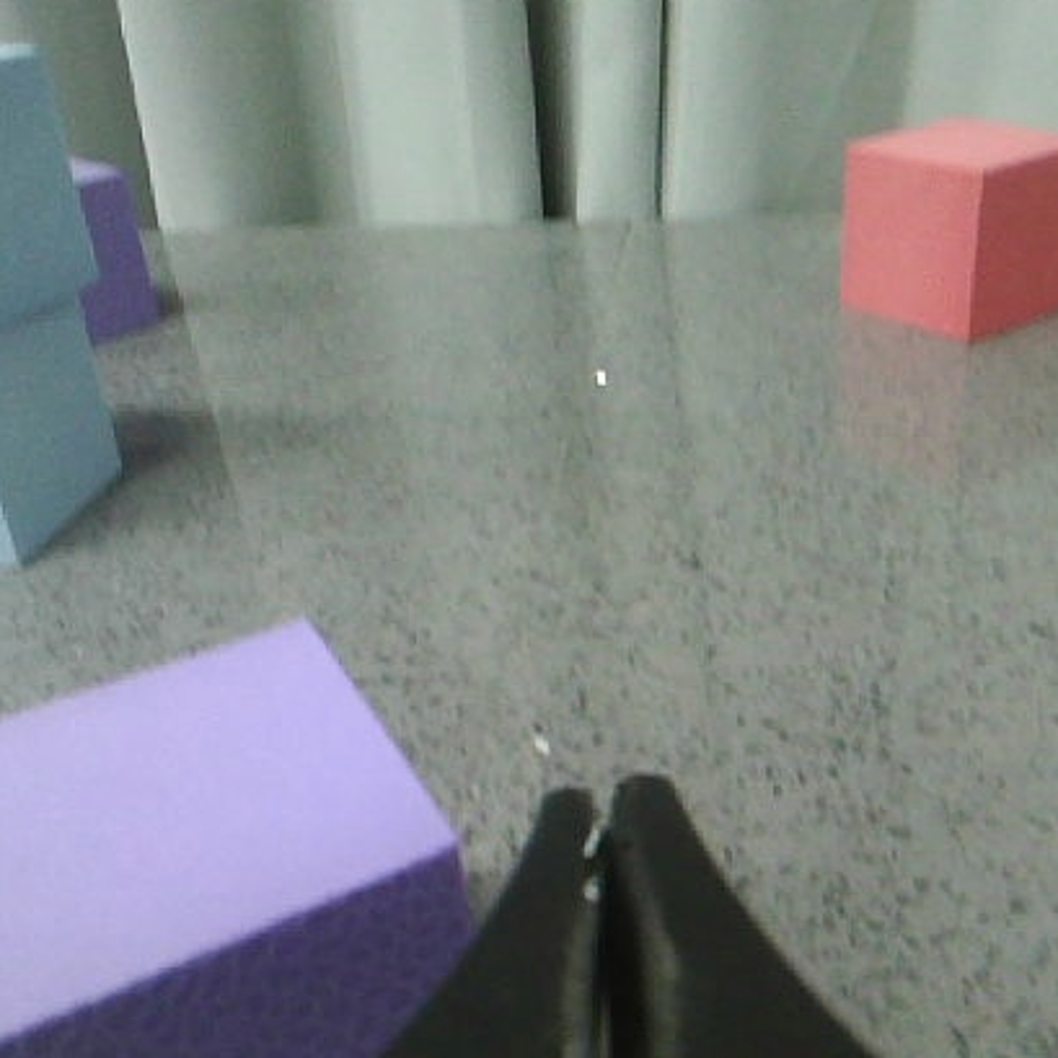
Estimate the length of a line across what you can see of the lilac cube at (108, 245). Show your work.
Physical size ≈ 6.6 cm
Edges: (91, 160), (126, 333)
Size in pixels = √((126 - 91)² + (333 - 160)²) = 177 px
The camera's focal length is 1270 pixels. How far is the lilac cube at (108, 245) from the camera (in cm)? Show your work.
Distance from the camera = focal length × physical size / size in pixels = 1270 × 6.6 / 177 = 47.4 cm
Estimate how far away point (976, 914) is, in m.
0.219
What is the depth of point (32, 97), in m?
0.333
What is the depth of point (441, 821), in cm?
15.8
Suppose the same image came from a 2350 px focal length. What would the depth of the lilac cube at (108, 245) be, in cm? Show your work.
Distance from the camera = focal length × physical size / size in pixels = 2350 × 6.6 / 177 = 87.6 cm
